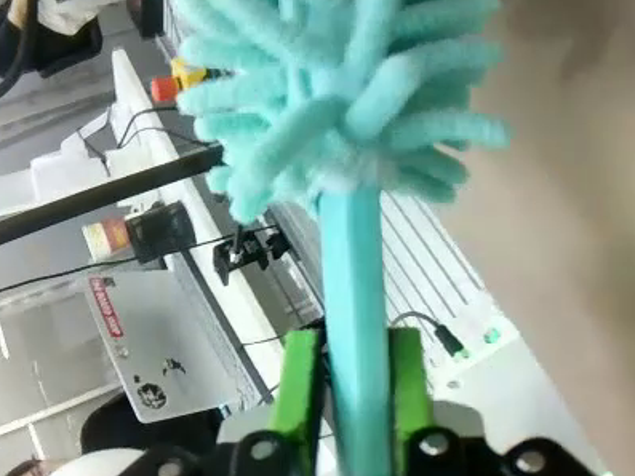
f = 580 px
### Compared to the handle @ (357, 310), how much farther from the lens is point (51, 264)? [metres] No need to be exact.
Around 2.86 m deeper.

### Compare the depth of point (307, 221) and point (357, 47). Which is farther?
The farther one is point (307, 221).

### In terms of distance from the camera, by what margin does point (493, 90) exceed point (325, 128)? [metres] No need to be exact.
by 0.10 m

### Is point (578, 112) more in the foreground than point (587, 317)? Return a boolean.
true

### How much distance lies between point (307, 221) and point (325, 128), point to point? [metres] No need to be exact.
Somewhere around 0.65 m.

